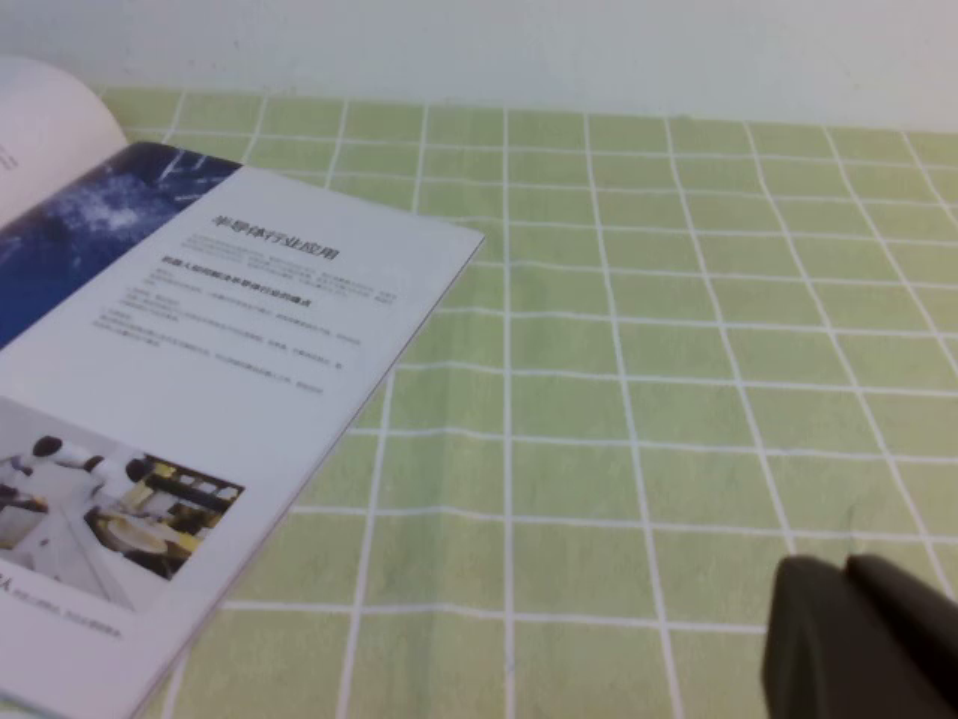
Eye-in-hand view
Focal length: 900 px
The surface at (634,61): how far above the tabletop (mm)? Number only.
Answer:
34
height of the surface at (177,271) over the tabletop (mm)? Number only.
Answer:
0
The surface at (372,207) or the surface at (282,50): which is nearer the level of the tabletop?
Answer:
surface at (372,207)
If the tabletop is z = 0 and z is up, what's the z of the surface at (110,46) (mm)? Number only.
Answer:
20
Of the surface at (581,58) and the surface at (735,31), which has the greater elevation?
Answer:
surface at (735,31)
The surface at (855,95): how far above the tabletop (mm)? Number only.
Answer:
21
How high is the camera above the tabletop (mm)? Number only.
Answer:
238
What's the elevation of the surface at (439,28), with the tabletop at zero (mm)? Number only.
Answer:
46
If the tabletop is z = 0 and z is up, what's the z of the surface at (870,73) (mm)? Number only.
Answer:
36
